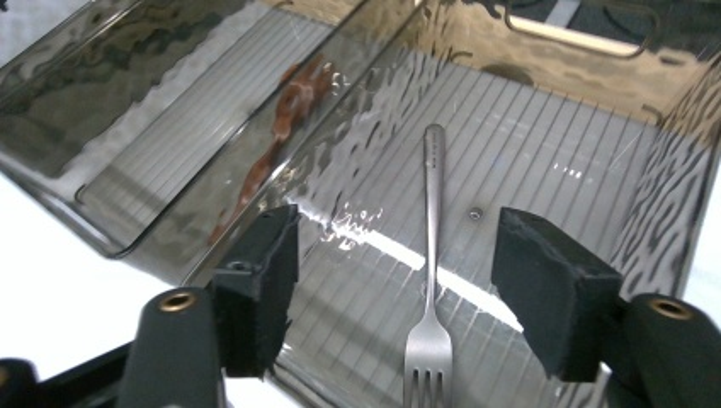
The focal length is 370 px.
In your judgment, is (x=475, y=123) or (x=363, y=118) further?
(x=475, y=123)

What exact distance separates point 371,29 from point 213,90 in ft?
0.49

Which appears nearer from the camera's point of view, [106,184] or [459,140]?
[459,140]

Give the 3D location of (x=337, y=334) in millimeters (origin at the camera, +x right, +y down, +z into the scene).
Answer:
(-12, 71, 202)

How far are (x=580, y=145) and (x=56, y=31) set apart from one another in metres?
0.36

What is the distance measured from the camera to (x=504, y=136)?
0.25m

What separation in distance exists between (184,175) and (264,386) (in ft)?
0.52

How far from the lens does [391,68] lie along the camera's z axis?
21.7 centimetres

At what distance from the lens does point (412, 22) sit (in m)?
0.22

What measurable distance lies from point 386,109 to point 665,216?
15.3 cm

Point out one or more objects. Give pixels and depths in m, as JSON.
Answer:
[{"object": "fork", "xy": [429, 281], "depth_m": 0.208}]

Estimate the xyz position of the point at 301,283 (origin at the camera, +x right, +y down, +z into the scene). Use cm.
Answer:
(-3.4, 4.7, 21.8)

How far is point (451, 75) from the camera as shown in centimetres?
28.2

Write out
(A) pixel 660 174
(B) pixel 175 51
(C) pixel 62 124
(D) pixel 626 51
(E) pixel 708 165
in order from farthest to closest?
(B) pixel 175 51
(C) pixel 62 124
(D) pixel 626 51
(A) pixel 660 174
(E) pixel 708 165

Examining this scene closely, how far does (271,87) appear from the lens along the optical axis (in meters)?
0.30

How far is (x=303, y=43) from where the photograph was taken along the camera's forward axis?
1.055 ft

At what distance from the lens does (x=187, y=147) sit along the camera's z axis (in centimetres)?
28.3

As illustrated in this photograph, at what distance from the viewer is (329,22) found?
1.083 feet
